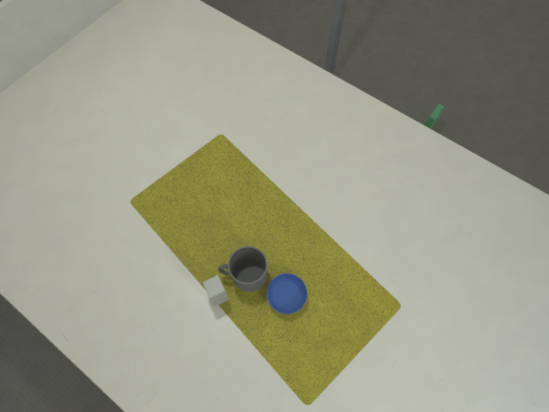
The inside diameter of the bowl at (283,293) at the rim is 3.6 in.
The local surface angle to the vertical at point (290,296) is 90°.
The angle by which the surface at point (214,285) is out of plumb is 90°.
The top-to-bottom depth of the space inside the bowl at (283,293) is 0.9 in.
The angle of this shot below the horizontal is 65°.
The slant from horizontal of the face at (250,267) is 0°.
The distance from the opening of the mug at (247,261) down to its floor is 3.2 in.
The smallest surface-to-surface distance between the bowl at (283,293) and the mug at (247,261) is 0.5 in.
